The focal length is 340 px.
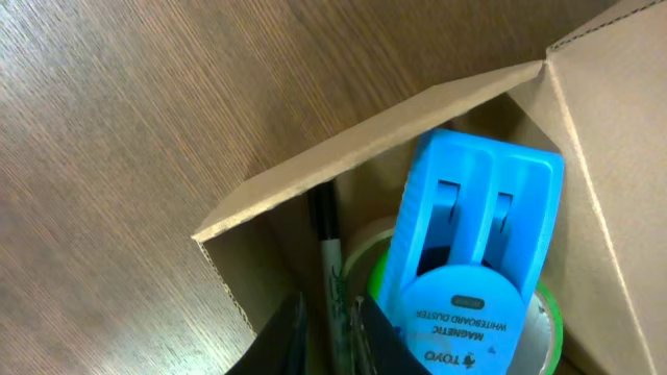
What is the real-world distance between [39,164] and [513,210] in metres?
0.26

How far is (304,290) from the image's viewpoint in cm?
22.5

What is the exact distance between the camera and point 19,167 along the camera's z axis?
0.20m

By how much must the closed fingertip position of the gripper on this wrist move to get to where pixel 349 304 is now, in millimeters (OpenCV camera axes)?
(10, 33, 98)

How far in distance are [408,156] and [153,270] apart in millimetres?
181

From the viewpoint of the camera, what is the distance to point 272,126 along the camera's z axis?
0.680 feet

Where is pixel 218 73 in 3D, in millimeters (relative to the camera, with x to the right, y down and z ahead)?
(-69, -68, 199)

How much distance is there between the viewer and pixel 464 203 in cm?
12.6

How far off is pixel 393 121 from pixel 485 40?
115 mm

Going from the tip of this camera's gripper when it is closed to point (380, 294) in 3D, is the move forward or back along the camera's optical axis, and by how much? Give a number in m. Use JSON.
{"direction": "forward", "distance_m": 0.039}

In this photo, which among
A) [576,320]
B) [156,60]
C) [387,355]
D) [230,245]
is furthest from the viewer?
[156,60]

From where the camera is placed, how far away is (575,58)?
0.11 m

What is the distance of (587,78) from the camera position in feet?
0.38

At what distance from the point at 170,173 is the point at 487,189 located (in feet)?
0.59

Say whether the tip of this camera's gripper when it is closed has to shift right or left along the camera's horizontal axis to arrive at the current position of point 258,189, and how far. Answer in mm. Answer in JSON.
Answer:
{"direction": "left", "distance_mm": 31}

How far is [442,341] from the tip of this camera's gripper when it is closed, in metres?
0.06

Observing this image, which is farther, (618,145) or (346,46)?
(346,46)

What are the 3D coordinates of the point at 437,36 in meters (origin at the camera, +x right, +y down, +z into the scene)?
(0.062, -0.092, 0.204)

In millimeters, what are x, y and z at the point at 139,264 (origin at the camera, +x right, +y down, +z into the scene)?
(-127, 49, 219)

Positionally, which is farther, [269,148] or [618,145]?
[269,148]

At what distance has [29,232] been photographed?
0.690ft

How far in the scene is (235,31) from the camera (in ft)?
0.64

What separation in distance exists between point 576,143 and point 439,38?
117mm

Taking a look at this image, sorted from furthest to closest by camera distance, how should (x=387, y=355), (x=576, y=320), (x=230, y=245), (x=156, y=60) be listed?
(x=156, y=60), (x=576, y=320), (x=230, y=245), (x=387, y=355)

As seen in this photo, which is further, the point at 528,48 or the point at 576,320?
the point at 528,48

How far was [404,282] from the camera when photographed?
124 mm

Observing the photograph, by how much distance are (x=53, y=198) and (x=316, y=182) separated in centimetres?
19.4
